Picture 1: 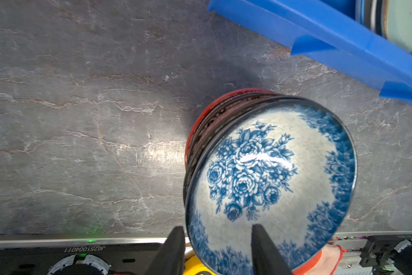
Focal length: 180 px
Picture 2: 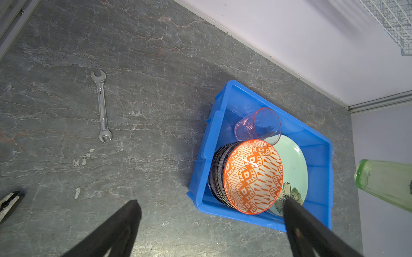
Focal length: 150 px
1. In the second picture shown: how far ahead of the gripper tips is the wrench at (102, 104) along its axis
It's 21.6 centimeters.
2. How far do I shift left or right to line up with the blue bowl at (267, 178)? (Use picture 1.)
Probably 4.7 centimeters to the right.
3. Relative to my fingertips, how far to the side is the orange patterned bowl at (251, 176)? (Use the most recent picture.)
Close to 9.1 centimeters to the right.
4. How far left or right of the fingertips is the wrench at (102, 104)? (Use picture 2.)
Something like 20.7 centimeters to the left.
